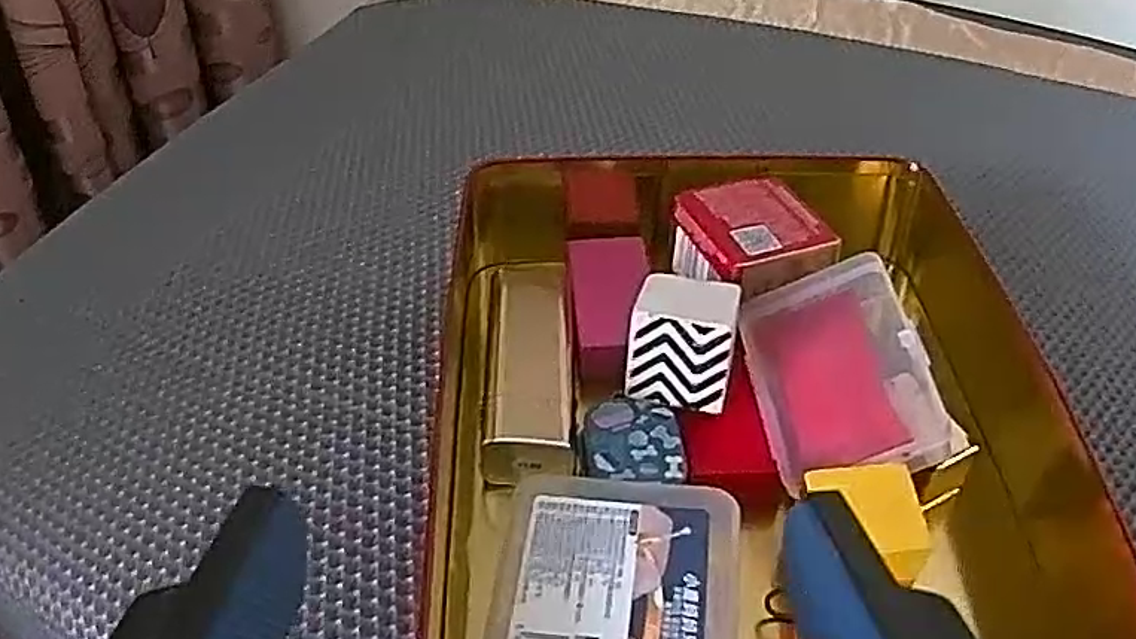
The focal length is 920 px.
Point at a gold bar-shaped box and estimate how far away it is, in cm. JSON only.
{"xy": [527, 419], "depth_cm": 27.7}
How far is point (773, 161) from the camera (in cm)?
32.4
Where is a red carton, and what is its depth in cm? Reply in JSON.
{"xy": [760, 237], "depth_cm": 30.2}
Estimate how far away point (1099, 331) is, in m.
0.285
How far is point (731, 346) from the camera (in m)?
0.267
